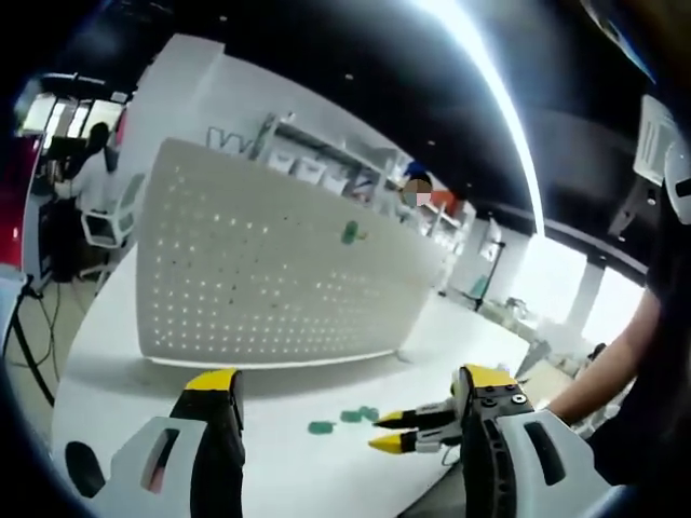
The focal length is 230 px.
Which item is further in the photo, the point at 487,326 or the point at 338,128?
the point at 338,128

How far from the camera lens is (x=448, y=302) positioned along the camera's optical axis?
1.84 meters

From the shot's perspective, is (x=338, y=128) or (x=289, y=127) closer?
(x=289, y=127)

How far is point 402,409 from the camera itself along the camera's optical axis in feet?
1.44

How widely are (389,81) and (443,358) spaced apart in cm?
269.5

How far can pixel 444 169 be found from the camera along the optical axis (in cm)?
367.1

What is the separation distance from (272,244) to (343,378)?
1.157 feet

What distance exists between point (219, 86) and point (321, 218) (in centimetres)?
276.2

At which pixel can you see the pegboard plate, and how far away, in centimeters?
(270,270), 36.0 centimeters

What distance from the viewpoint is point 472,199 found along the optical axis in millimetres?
4347

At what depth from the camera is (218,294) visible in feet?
1.05

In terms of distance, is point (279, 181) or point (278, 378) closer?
point (279, 181)

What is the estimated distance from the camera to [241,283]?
33.7 centimetres

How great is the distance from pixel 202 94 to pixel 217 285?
2743 mm

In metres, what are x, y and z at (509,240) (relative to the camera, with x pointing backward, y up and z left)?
(-4.545, 0.574, -3.857)

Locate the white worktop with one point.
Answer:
(119,356)

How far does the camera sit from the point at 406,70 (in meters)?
1.70

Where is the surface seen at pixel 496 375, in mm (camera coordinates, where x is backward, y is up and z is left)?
(-88, -55, -73)

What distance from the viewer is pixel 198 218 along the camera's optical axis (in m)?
0.26
